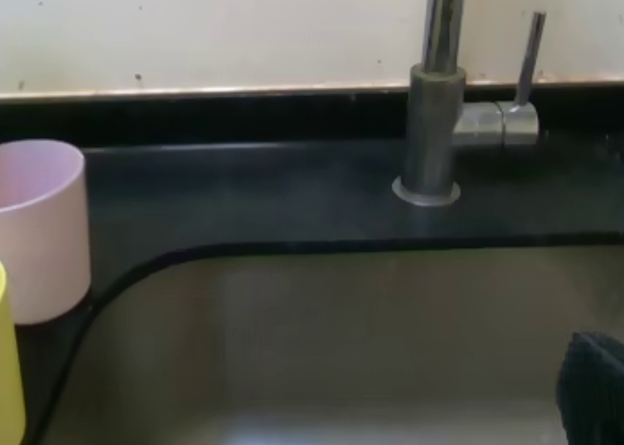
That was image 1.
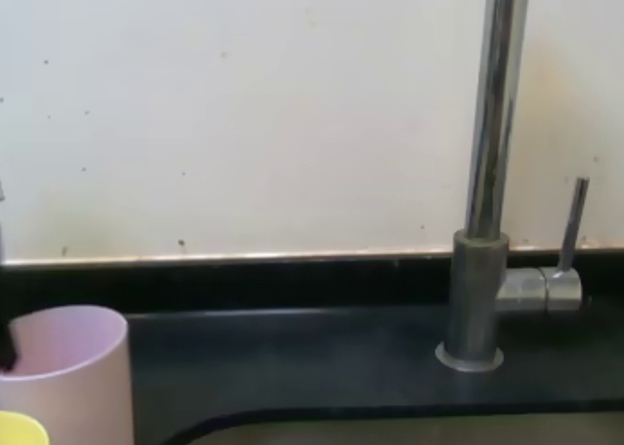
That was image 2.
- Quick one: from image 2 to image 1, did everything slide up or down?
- up
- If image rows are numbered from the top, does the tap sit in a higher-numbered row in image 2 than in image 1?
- yes
